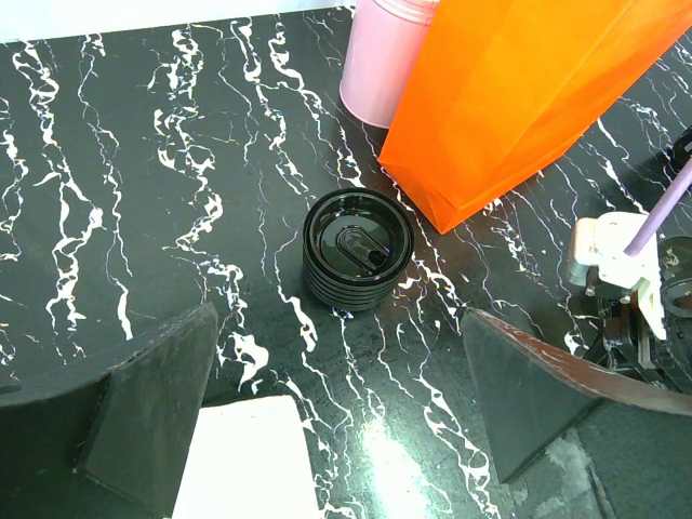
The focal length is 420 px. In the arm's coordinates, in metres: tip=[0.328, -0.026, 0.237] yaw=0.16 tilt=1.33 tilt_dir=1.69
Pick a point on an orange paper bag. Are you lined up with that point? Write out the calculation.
Orange paper bag: at (513, 76)
Where the gripper would land if lowered vertically: (303, 406)
Offset right in the image: about 0.119 m
Offset up in the image: about 0.189 m
Image right, in the arm's axes = (cos(yaw), sin(yaw)) = (cos(0.16), sin(0.16)) = (0.987, 0.159)
Image up, in the arm's axes = (-sin(yaw), cos(yaw)) = (-0.159, 0.987)
Move = offset right * image right + offset up * image up = 0.119 * (0.987, 0.159) + 0.189 * (-0.159, 0.987) = (0.087, 0.205) m
Goal = tip + move = (0.328, -0.026) + (0.087, 0.205) = (0.415, 0.179) m
Distance to move = sqrt(0.087^2 + 0.205^2) = 0.223 m
Lined up (within 0.02 m)? 0.223 >= 0.02, so no
